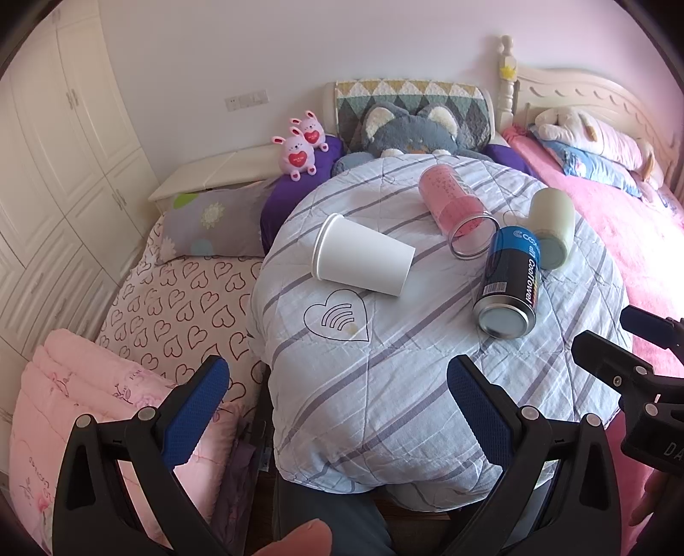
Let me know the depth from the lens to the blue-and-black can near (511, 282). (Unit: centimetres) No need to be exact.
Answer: 20
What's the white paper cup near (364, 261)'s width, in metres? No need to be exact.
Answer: 0.06
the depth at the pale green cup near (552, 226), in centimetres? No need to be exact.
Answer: 24
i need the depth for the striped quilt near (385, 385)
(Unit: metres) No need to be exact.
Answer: 0.22
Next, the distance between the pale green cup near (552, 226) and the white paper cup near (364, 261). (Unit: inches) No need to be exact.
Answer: 10
